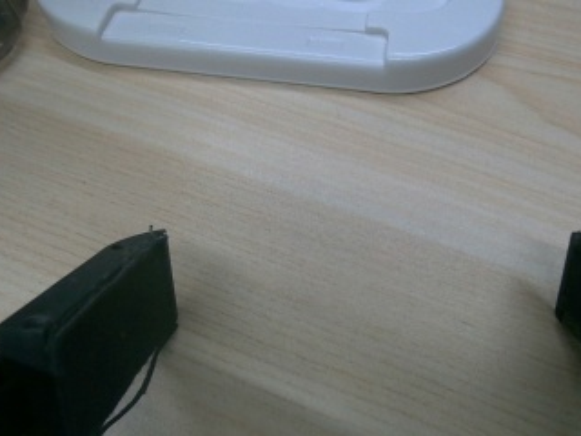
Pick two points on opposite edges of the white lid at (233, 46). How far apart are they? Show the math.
Real size ≈ 14.5 cm
Edges: (66, 46), (492, 46)
Apparent size = 492 - 66 = 426 px
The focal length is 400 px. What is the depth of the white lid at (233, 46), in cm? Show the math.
Depth = focal length × real size / apparent size = 400 × 14.5 / 426 = 13.6 cm
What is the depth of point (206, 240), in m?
0.107
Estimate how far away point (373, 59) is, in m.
0.123
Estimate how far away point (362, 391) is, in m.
0.090
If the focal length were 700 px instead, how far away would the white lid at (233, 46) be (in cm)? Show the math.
Depth = focal length × real size / apparent size = 700 × 14.5 / 426 = 23.8 cm
